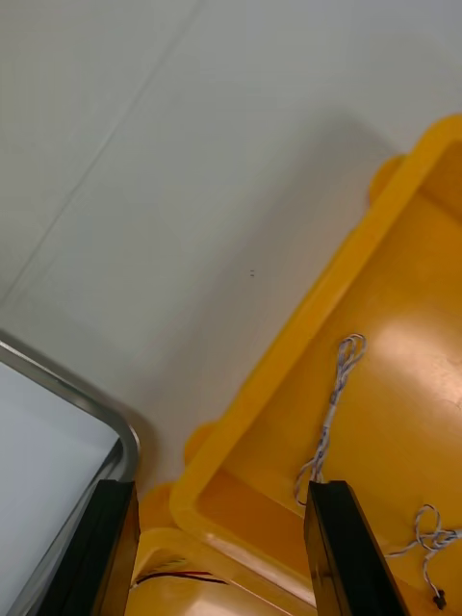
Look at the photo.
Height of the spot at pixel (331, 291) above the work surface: 0.067 m
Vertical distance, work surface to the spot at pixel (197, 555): 0.066 m
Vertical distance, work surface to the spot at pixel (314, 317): 0.067 m
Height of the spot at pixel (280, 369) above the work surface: 0.067 m
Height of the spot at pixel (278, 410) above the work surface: 0.000 m
